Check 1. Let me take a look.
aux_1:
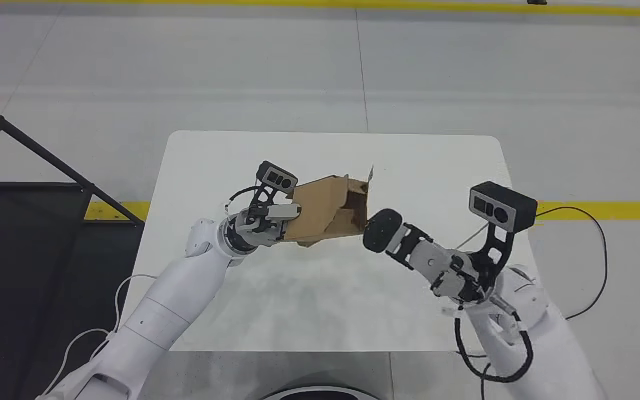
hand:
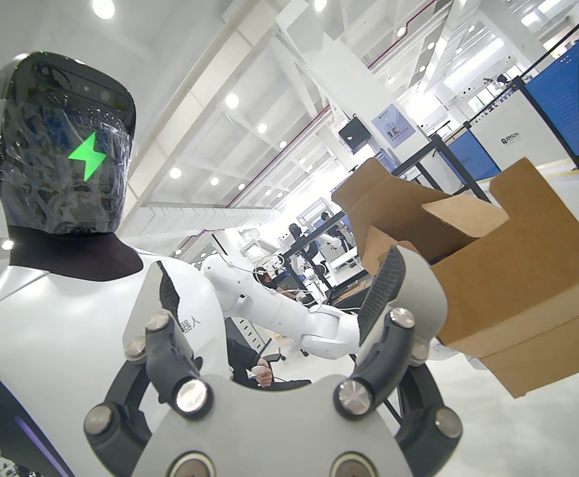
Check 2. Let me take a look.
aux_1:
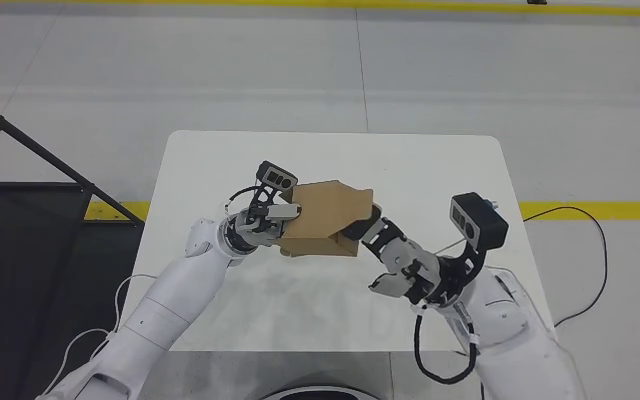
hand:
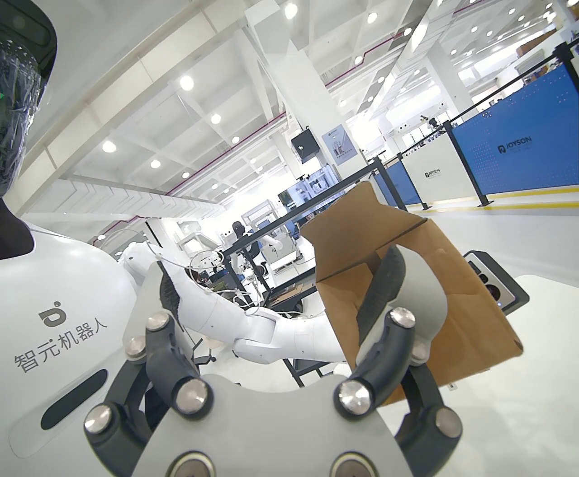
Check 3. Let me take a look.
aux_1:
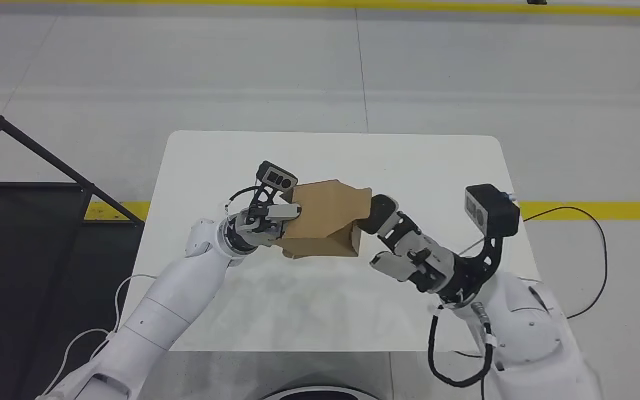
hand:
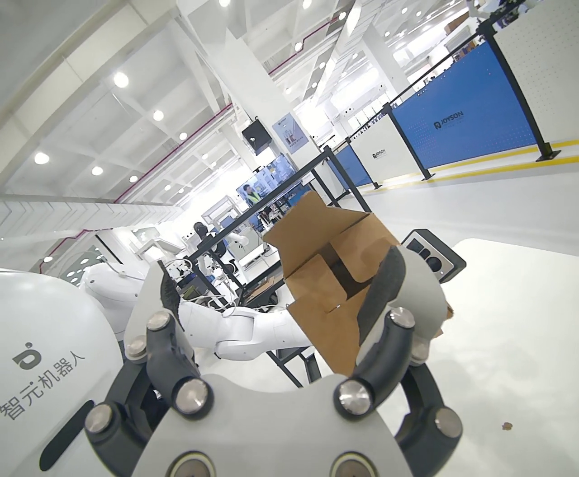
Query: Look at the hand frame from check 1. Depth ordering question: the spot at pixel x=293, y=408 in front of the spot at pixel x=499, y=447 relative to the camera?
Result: Yes.
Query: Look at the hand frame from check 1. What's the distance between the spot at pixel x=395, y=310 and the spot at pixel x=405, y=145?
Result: ~14.1 ft.
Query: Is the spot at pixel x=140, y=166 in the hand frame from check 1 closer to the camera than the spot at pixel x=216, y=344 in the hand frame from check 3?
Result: No.
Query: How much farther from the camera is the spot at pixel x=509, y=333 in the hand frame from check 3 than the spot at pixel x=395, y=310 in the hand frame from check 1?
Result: 1.0 ft.
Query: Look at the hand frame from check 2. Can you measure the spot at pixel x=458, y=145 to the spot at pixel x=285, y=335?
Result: ~10.5 ft.
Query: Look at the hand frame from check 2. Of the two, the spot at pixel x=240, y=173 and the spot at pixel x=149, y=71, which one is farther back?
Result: The spot at pixel x=240, y=173.
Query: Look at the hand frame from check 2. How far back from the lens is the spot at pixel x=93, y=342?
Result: ~0.7 ft.
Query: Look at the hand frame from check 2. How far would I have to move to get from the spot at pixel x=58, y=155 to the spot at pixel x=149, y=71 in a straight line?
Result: ~5.9 ft.
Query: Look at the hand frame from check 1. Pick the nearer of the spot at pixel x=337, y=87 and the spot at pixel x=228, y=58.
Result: The spot at pixel x=228, y=58.
